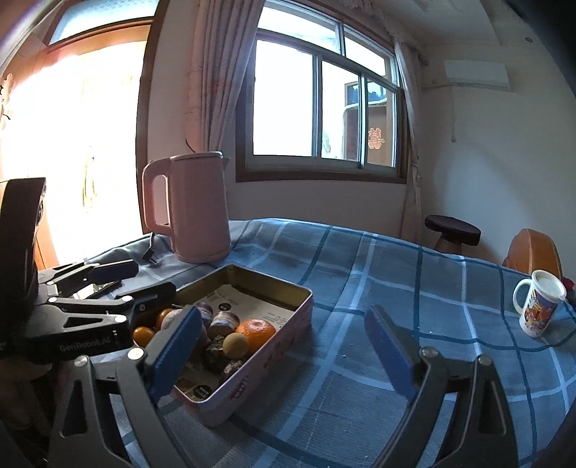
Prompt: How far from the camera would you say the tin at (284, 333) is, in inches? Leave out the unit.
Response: 8

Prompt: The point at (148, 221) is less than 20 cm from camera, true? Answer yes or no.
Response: No

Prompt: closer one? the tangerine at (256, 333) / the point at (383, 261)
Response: tangerine at (256, 333)

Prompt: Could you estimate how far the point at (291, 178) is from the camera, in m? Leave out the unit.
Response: 1.35

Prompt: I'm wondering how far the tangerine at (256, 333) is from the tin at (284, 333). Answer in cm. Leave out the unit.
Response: 3

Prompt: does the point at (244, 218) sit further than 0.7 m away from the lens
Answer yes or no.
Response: Yes

